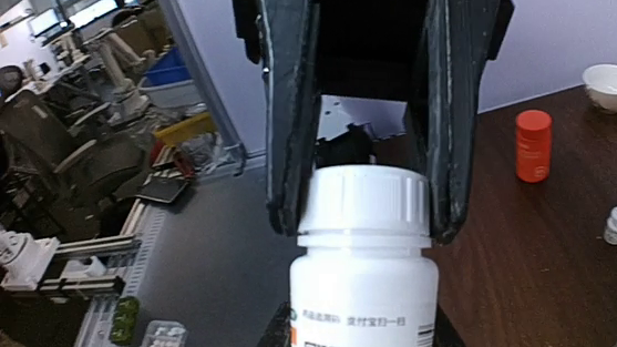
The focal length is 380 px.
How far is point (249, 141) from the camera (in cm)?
80.4
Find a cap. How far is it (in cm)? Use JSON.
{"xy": [382, 200], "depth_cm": 6.9}
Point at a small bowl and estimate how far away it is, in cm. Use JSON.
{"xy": [616, 81], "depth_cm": 62.9}
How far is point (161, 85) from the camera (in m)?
0.876
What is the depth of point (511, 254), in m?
0.460
